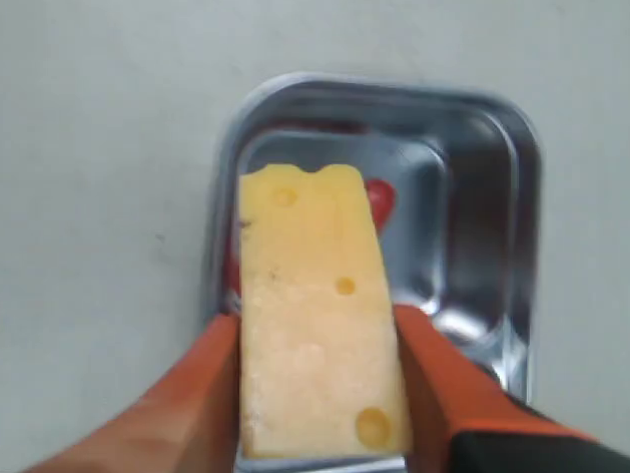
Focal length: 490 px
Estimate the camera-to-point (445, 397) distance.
0.080 metres

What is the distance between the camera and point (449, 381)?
0.085 metres

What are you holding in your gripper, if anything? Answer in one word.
Cheese

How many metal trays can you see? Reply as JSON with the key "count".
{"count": 1}

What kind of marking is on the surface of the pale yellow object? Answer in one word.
Holes

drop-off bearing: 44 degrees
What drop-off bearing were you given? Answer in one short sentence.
The drop-off bearing is 44 degrees.

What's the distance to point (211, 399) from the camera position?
0.086 metres

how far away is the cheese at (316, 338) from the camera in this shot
0.103 metres

